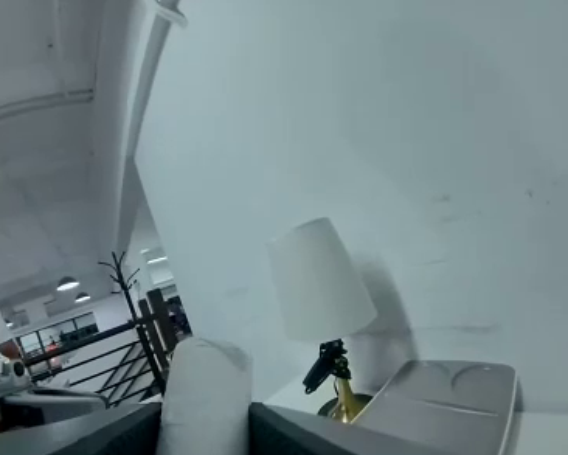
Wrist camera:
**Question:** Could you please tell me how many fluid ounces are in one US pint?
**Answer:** 16 US fluid ounces

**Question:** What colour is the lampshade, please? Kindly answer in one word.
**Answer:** White

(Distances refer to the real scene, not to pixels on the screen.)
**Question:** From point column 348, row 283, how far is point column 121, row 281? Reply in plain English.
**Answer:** It's about 221.4 centimetres.

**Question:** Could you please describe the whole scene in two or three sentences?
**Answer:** A table lamp stands against a plain wall, with a divided tray leaning beside it. Dark gripper fingers and a pale, rounded object between them appear at the bottom of the view. To the left, a coat stand and a railing can be seen in a larger indoor space with hanging ceiling lights.

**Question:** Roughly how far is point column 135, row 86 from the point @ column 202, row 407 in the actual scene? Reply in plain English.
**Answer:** ~140.8 centimetres

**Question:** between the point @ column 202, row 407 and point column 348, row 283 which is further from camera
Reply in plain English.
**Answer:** Point column 348, row 283 is farther.

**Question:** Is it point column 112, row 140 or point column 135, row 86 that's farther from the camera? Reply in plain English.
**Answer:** It would be point column 112, row 140.

